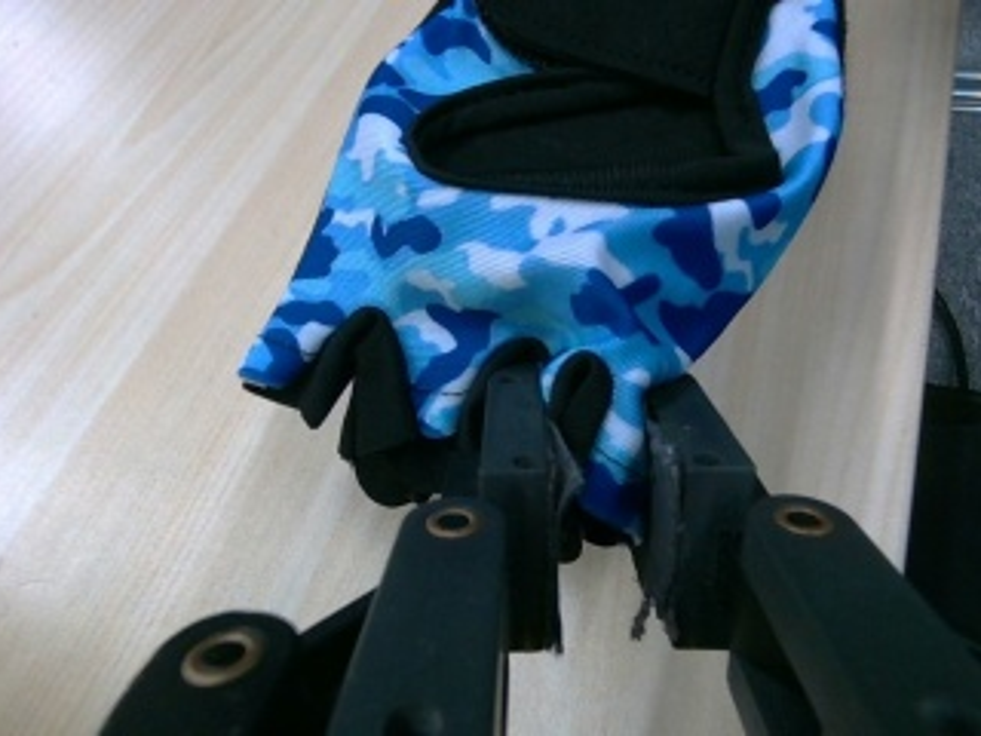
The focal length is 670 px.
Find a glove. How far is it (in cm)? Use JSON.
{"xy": [584, 154], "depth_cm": 9.0}
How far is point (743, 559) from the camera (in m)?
0.068
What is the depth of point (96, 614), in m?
0.147
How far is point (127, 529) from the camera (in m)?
0.156
